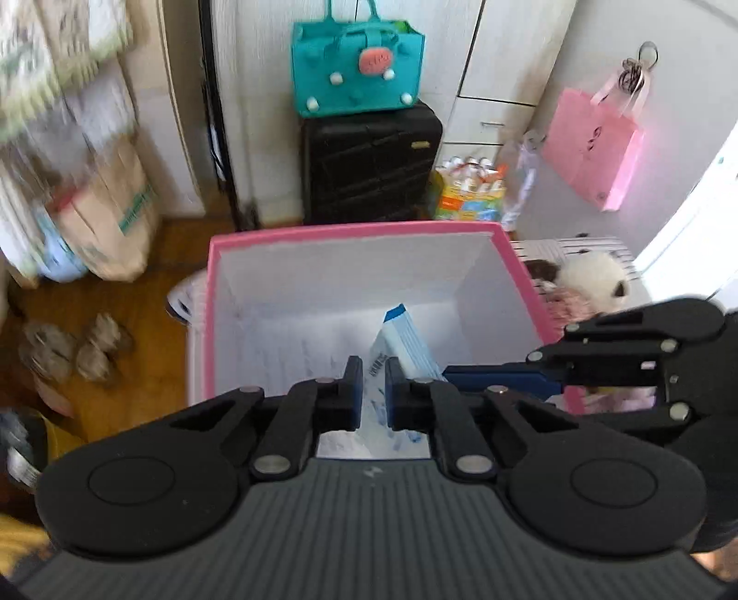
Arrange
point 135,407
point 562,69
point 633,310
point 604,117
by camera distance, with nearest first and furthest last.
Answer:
point 633,310, point 604,117, point 135,407, point 562,69

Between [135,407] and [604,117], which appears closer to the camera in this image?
[604,117]

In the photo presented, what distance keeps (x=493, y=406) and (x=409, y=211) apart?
968 millimetres

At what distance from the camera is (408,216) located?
1037 millimetres

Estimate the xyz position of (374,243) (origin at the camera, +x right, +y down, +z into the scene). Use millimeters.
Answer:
(2, -29, 234)

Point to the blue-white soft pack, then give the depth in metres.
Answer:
(406,342), 0.164 metres

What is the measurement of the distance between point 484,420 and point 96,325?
3.915 ft

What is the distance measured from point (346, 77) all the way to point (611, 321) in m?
0.721

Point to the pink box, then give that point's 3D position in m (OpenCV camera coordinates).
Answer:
(351,229), at (-0.013, -0.036, 0.221)

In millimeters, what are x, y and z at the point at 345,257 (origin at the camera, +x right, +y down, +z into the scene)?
(-18, -19, 240)

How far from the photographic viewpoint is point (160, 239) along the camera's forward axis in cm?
109.8

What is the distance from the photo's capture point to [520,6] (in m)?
0.692

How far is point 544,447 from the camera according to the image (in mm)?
61

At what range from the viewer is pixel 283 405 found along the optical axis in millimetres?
92

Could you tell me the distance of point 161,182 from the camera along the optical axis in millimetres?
1013

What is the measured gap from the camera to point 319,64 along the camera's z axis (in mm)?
609

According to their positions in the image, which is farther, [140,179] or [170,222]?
[170,222]

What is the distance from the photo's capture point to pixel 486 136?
3.684ft

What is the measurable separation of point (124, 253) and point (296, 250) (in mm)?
855
